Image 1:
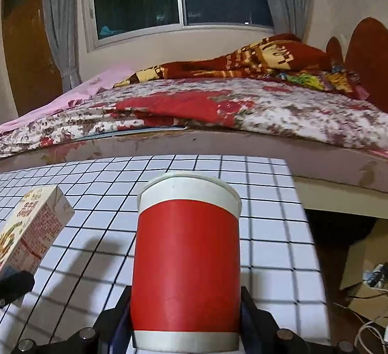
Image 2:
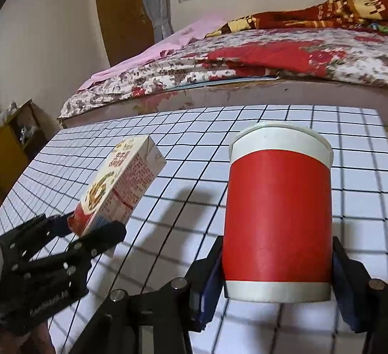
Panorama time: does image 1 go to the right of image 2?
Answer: yes
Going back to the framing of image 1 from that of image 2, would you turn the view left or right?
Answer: right
